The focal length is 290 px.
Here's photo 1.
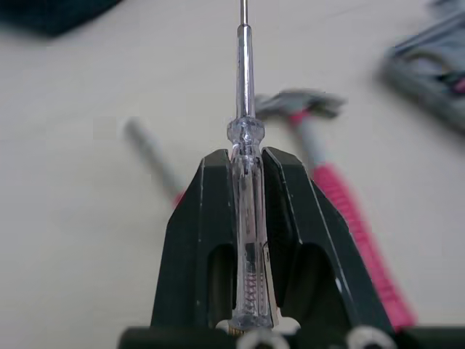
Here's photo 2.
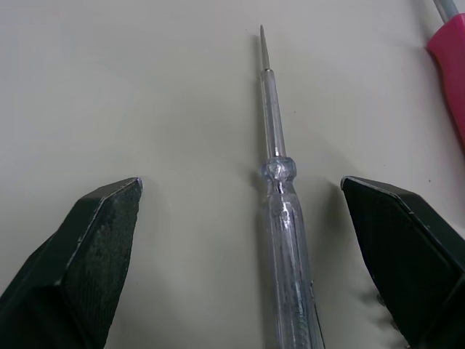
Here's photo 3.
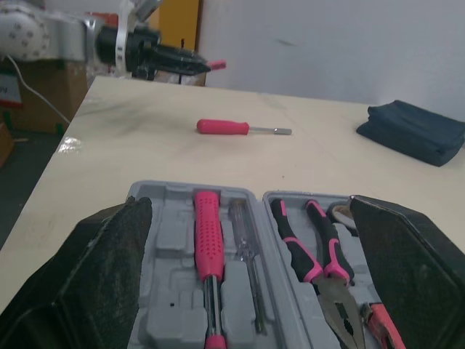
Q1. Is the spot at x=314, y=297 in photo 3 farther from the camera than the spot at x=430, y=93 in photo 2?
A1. Yes.

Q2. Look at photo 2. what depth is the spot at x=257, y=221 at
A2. ~4 in.

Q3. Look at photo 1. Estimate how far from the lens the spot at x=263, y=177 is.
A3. ~4 in.

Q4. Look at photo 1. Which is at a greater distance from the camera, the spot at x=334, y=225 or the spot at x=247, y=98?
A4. The spot at x=247, y=98.

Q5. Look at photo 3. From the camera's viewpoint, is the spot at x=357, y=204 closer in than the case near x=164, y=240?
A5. Yes.

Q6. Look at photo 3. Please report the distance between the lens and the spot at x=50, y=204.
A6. ~10 in.

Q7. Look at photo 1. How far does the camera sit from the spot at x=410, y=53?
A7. ~11 in.

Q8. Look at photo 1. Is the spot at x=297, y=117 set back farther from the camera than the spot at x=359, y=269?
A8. Yes.

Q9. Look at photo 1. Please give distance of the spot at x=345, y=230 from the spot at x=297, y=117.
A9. ~7 in.

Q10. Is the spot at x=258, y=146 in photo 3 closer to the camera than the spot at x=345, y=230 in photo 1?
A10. No.

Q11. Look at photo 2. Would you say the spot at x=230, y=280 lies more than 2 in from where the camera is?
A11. Yes.

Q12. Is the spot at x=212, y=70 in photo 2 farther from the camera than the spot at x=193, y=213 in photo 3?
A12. No.

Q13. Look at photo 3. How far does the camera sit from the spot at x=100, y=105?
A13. ~19 in.

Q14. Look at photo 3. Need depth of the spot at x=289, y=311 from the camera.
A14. ~7 in.

